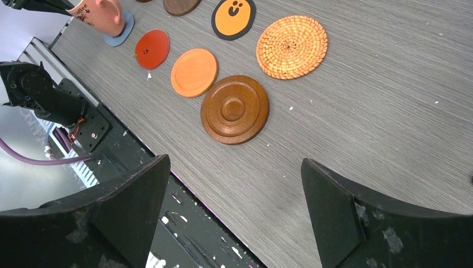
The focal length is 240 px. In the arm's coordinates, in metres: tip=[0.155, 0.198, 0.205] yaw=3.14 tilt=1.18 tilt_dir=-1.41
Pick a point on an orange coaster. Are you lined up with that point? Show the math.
Orange coaster: pixel (194, 72)
Spot straight below the gripper: (286, 183)
Offset right in the image ≈ -0.146 m
Offset up in the image ≈ 0.190 m
Image right, in the arm's axes = (cos(yaw), sin(yaw)) = (cos(3.14), sin(3.14)) = (-1.000, 0.002)
Image up, in the arm's axes = (-sin(yaw), cos(yaw)) = (-0.002, -1.000)
Move = offset right × image right + offset up × image up = -0.146 × (-1.000, 0.002) + 0.190 × (-0.002, -1.000) = (0.146, -0.190) m
Target = tip + move = (0.155, 0.198) + (0.146, -0.190) = (0.301, 0.008) m
Distance to move = √(0.146² + (-0.190)²) = 0.240 m
Lined up (within 0.02 m)? 0.240 ≥ 0.02, so no
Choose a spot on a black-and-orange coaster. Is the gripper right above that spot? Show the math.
Black-and-orange coaster: pixel (233, 15)
Spot straight below the gripper: (286, 183)
Offset right in the image ≈ -0.074 m
Offset up in the image ≈ 0.287 m
Image right, in the arm's axes = (cos(yaw), sin(yaw)) = (cos(3.14), sin(3.14)) = (-1.000, 0.002)
Image up, in the arm's axes = (-sin(yaw), cos(yaw)) = (-0.002, -1.000)
Move = offset right × image right + offset up × image up = -0.074 × (-1.000, 0.002) + 0.287 × (-0.002, -1.000) = (0.073, -0.287) m
Target = tip + move = (0.155, 0.198) + (0.073, -0.287) = (0.228, -0.089) m
Distance to move = √(0.073² + (-0.287)²) = 0.296 m
Lined up (within 0.02 m)? 0.296 ≥ 0.02, so no
